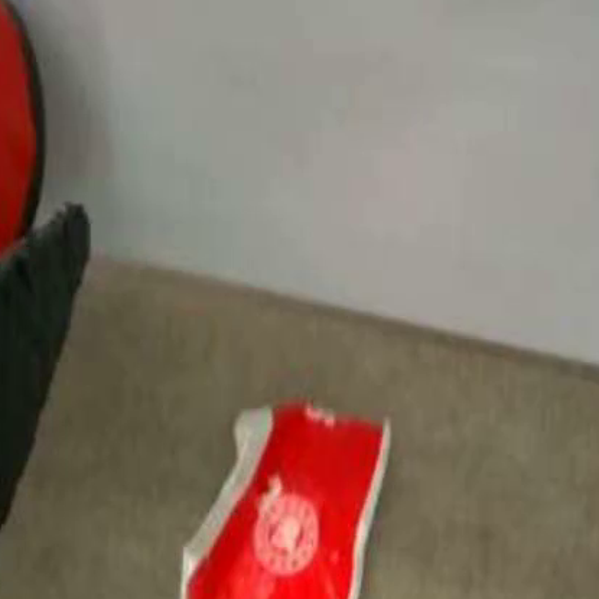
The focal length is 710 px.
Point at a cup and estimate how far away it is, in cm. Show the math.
Position in the image: (283, 550)
Edge pixels: (194, 532), (364, 568)
Size in pixels = √((364 − 194)² + (568 − 532)²) = 174 px
Real size ≈ 10.3 cm
Distance from the camera = focal length × real size / size in pixels = 710 × 10.3 / 174 = 42.0 cm
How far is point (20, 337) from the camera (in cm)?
9.9
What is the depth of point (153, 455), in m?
0.488
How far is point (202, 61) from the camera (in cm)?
42.6
